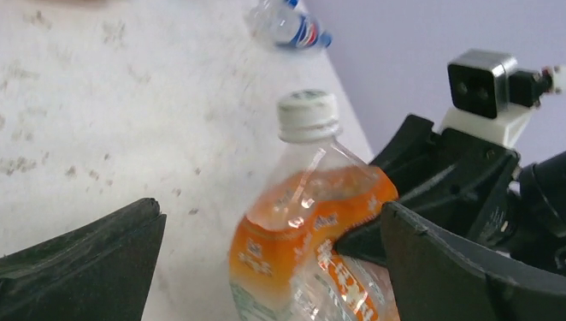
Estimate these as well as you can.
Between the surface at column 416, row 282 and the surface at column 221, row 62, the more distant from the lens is the surface at column 221, row 62.
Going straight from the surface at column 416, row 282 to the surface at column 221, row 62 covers 428 millimetres.
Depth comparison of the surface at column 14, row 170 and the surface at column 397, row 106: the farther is the surface at column 397, row 106.
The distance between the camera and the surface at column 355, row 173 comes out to 205 millimetres.
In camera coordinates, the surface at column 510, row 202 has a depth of 281 millimetres.
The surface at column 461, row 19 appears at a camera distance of 708 millimetres.
